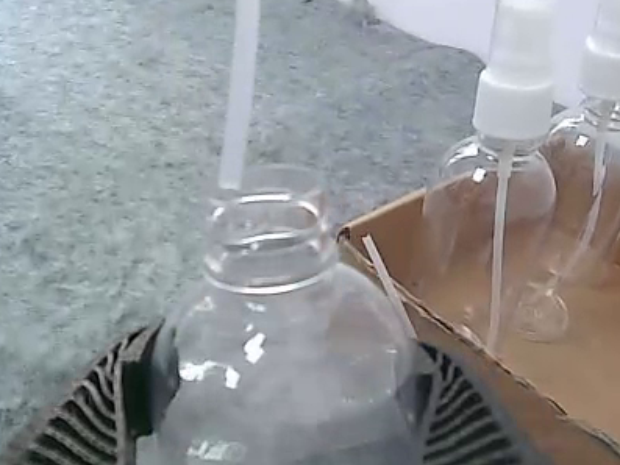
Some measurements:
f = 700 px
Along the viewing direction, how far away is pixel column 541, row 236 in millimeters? 242
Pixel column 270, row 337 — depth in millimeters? 108
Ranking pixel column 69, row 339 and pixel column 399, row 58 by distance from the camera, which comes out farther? pixel column 399, row 58
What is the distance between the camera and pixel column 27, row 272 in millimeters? 299
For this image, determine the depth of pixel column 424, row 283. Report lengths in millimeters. 315
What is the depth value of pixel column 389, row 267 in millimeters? 295
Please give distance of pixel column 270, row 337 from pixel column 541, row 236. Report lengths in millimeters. 160
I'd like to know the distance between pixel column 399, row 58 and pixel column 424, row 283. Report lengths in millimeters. 256
